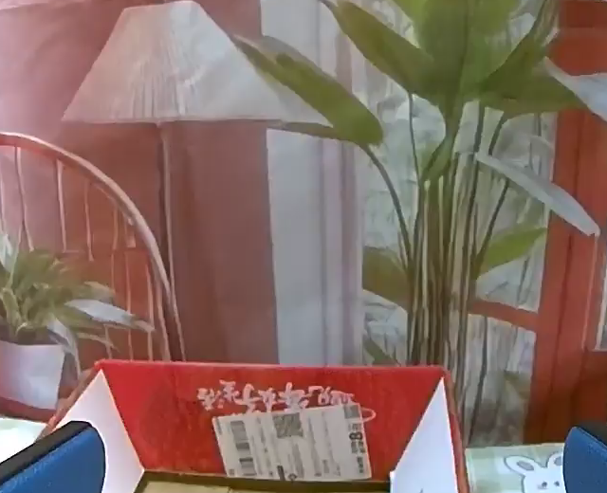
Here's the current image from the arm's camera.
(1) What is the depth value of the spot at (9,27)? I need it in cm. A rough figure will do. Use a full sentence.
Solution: From where the picture was taken, the spot at (9,27) is about 74 centimeters away.
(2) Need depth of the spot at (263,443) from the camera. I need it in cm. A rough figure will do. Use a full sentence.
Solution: Looking through the camera, the spot at (263,443) is about 62 centimeters away.
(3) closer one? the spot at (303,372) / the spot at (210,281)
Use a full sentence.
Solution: In this photo, of the spot at (303,372) and the spot at (210,281), the one closer to the camera is the spot at (303,372).
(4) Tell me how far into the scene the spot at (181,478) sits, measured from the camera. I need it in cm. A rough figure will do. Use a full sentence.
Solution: The image puts the spot at (181,478) at a depth of 64 centimeters.
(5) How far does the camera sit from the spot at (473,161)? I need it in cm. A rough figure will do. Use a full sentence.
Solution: The spot at (473,161) sits 69 centimeters from the camera.
